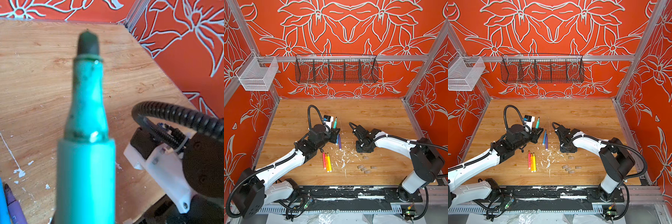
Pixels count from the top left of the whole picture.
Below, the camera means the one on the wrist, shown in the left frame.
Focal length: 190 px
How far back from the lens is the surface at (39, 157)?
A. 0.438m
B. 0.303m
B
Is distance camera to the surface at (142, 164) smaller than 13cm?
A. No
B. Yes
A
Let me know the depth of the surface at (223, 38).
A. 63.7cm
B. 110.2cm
A
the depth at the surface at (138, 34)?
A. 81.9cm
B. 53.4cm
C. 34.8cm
A
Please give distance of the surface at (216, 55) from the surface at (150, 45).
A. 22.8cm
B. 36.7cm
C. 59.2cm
A
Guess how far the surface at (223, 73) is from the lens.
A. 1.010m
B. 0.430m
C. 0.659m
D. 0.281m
C
